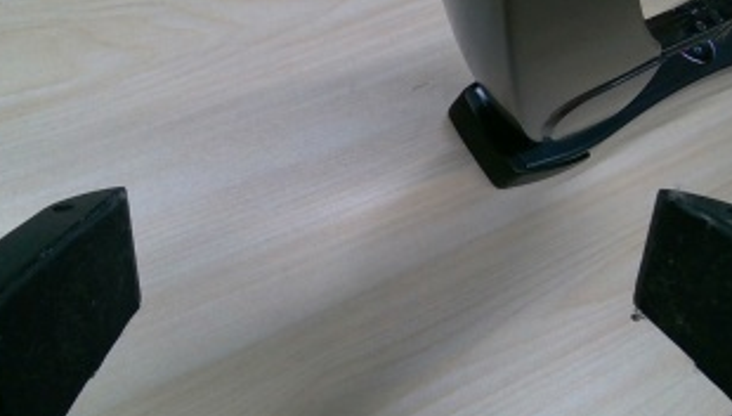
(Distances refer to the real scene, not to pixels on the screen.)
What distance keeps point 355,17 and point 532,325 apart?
0.156 metres

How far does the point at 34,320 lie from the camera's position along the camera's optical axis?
0.211 feet

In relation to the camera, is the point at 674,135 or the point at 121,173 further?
the point at 674,135

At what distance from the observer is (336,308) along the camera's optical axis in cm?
18.6

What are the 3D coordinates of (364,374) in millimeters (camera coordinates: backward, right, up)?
(-179, -1, -58)

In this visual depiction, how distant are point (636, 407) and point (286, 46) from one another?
204 millimetres

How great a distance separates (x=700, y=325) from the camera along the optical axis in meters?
0.081

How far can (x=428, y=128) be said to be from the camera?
225 mm

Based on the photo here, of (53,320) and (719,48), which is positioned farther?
(719,48)

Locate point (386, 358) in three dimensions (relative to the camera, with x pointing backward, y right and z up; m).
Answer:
(-0.183, 0.007, -0.053)

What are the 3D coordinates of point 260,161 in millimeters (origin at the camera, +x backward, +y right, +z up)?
(-201, -42, 18)

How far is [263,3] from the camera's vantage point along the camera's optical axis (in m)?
0.230

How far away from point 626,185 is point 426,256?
0.350ft

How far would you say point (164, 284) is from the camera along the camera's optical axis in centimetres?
17.5

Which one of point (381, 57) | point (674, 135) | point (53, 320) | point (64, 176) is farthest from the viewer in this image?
point (674, 135)

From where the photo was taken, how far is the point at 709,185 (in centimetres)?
24.9

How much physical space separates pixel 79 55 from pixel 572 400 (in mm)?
234

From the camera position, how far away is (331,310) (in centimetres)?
18.5

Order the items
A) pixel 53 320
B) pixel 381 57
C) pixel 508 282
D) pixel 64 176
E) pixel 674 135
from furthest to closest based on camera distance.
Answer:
1. pixel 674 135
2. pixel 381 57
3. pixel 508 282
4. pixel 64 176
5. pixel 53 320

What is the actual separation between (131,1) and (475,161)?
0.539ft

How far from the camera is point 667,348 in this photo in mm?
211

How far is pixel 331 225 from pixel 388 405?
6.8cm

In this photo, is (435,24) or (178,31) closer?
(178,31)
